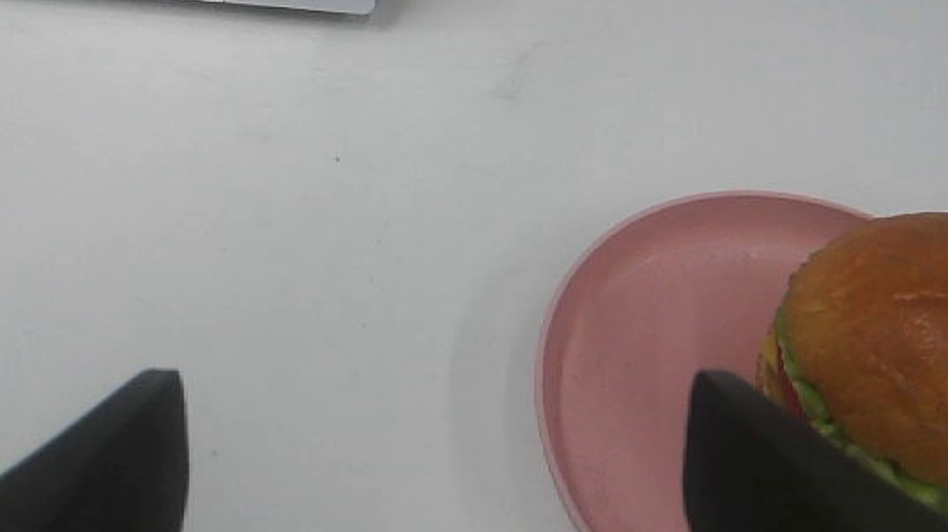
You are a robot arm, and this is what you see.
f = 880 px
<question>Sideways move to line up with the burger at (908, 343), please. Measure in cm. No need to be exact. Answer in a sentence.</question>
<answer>To line the gripper up with the burger at (908, 343), it needs to move 16 centimeters to the right.</answer>
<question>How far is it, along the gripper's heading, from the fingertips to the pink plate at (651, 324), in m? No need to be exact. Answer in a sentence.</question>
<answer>To be level with the pink plate at (651, 324), the gripper must still advance 0.25 meters.</answer>
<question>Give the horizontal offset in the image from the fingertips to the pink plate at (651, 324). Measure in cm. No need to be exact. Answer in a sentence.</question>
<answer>Centering the tool tip on the pink plate at (651, 324) calls for a sideways translation of 10 centimeters to the right.</answer>
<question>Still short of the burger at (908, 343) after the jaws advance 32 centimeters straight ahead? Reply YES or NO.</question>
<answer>NO</answer>
